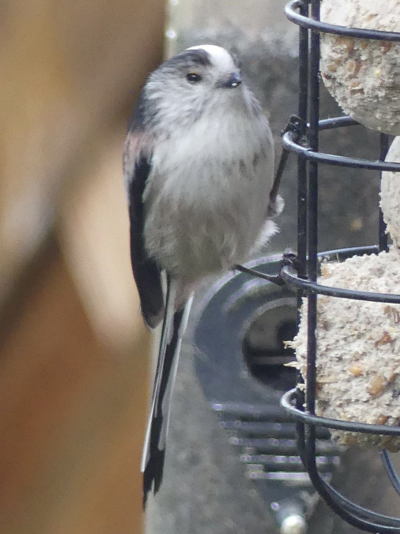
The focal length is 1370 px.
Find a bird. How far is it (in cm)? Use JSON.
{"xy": [194, 201], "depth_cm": 39.4}
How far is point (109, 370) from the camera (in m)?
0.375
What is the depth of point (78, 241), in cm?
35.0
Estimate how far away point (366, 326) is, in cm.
31.7
